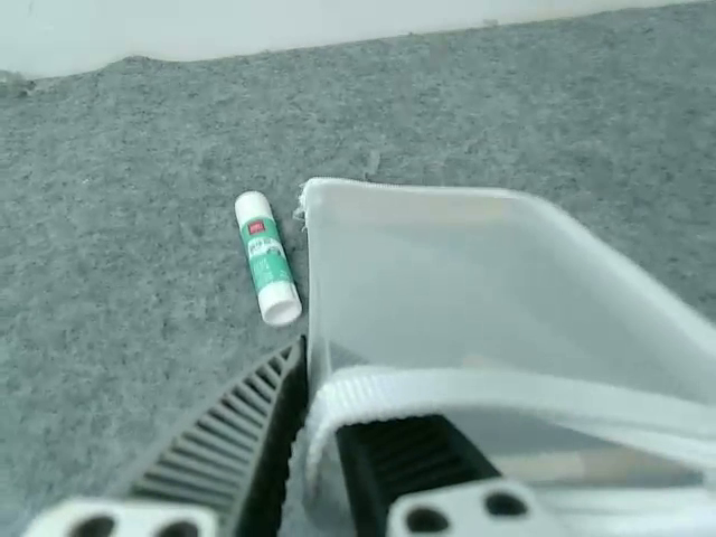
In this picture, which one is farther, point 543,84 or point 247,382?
point 543,84

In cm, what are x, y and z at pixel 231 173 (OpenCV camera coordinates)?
(-8.7, -7.0, 34.7)

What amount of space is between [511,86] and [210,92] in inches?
9.17

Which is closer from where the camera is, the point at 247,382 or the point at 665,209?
the point at 247,382

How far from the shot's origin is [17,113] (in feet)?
1.293

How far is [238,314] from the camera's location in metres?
0.282

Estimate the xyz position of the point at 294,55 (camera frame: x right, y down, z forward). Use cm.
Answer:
(-5.2, -18.4, 42.1)

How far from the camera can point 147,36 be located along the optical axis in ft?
1.377

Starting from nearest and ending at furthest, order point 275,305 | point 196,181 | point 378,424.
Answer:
1. point 378,424
2. point 275,305
3. point 196,181

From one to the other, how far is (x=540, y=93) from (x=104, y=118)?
330 millimetres

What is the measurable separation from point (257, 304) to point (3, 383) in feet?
0.450

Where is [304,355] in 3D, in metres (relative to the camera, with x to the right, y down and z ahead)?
(-0.013, 0.020, 0.126)

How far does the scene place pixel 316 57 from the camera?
417 millimetres

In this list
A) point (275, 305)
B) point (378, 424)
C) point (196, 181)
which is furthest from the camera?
point (196, 181)

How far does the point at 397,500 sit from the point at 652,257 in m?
0.271

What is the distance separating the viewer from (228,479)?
8.1 cm

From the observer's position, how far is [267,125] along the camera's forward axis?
0.374 metres

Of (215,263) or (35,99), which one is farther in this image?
(35,99)

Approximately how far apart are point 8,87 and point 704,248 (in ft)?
1.705

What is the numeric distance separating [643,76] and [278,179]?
0.288 metres

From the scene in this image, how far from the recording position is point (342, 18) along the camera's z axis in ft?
1.403

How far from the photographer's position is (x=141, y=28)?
0.414m

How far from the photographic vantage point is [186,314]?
28.6cm
